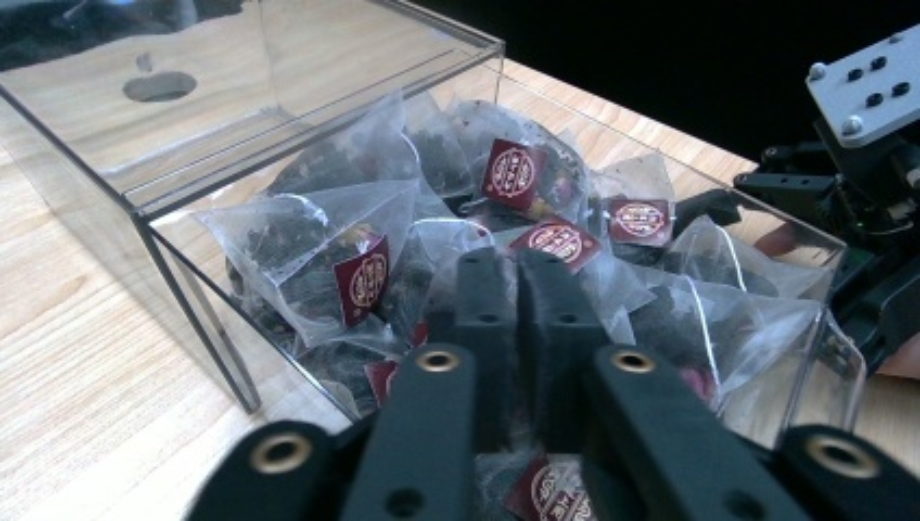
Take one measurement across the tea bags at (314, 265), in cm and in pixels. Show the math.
True span: about 3.7 cm
Edge pixels: (306, 197), (324, 337)
Span in the image = sqrt((324 - 306)^2 + (337 - 197)^2) = 141 px
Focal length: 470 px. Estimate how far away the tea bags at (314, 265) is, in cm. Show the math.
Depth = focal length * true span / span in the image = 470 * 3.7 / 141 = 12.3 cm
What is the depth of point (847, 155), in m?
0.17
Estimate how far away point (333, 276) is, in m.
0.12
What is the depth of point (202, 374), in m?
0.20
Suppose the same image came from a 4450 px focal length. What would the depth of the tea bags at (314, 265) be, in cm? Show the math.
Depth = focal length * true span / span in the image = 4450 * 3.7 / 141 = 116.8 cm
